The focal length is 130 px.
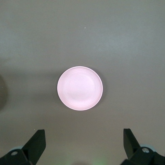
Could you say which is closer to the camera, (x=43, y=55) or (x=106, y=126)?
(x=43, y=55)

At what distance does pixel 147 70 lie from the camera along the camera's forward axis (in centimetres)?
56.3

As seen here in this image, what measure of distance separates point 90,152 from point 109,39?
1.795 ft

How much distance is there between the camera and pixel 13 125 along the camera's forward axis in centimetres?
66.6

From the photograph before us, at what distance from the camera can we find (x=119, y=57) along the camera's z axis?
1.850ft

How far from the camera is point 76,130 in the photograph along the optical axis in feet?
2.113

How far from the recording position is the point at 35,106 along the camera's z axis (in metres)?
0.638

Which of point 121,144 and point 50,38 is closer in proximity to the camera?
point 50,38

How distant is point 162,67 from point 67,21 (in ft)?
1.483

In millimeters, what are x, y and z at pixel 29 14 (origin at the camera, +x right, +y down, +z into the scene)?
(-216, -278, 563)

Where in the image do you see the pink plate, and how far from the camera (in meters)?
[79,88], 0.596 meters

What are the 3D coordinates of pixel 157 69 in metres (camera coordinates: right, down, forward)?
(0.331, -0.058, 0.559)

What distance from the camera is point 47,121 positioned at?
648mm

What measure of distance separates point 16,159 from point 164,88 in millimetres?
632

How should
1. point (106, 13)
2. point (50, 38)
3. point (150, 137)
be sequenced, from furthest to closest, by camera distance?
point (150, 137)
point (50, 38)
point (106, 13)

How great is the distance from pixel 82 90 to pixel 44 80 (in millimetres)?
174

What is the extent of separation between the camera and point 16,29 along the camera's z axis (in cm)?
57.9

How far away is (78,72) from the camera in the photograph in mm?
581
